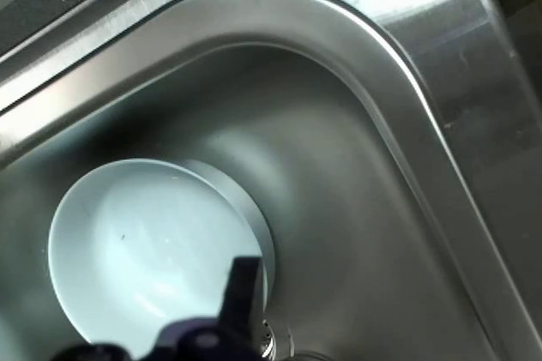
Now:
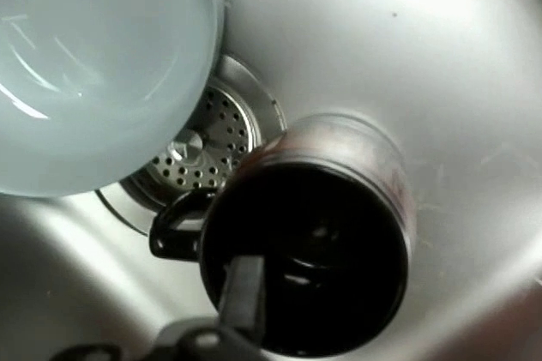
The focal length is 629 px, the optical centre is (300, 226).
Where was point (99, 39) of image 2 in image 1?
[194, 266]
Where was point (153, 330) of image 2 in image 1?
out of view
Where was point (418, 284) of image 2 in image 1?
out of view
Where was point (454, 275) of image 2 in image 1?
out of view
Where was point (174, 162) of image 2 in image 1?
hidden
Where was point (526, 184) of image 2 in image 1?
out of view
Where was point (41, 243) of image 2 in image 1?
out of view
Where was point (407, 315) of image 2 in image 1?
out of view
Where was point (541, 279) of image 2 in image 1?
out of view
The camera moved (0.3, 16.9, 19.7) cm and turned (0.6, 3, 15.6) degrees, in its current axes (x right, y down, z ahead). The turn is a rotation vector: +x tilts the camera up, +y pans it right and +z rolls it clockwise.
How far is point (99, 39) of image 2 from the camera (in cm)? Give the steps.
Match in image 1: (194, 266)
Lens distortion: small
Without the rotation = (194, 266) rotated by (-0.6, -3, -15.6) degrees = (176, 305)
Shift in y = 305 - 39 = 266 px
Pixels from centre = 305 - 226 = 79 px
Depth = (focal length · move down - pixels from centre · move ahead) / shift = (629 · 16.9 - 79 · 19.7) / 266 = (10630.1 - 1556.3) / 266 = 9073.8 / 266 = 34.1 cm
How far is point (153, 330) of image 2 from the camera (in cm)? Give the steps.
Match in image 1: out of view, so can't triangulate
Estimated depth ≈ 37.4 cm
